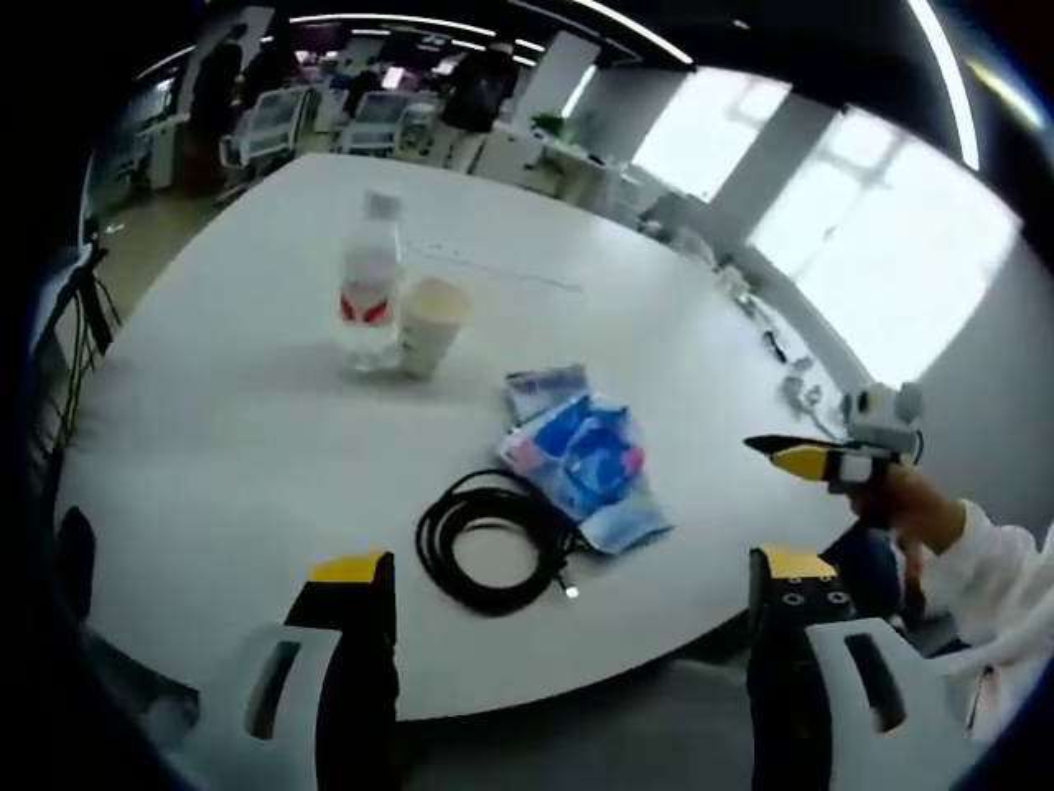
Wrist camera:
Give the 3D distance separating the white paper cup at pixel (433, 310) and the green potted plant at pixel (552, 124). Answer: 139.5 inches.
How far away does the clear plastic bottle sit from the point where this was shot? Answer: 9.0 inches.
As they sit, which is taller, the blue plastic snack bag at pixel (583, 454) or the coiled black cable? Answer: The blue plastic snack bag.
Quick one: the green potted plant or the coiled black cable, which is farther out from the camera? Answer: The green potted plant.
